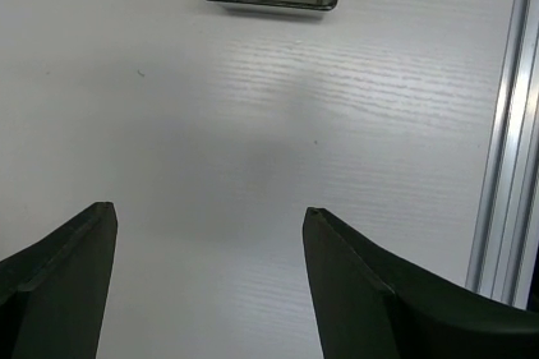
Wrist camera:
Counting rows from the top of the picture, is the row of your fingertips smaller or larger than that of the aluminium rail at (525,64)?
The row number is larger for the fingertips.
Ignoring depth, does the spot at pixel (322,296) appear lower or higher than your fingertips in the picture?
The spot at pixel (322,296) is lower in the picture.
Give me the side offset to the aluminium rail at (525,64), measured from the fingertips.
Close to 213 millimetres right.
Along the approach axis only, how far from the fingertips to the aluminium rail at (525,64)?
Estimated 177 millimetres.
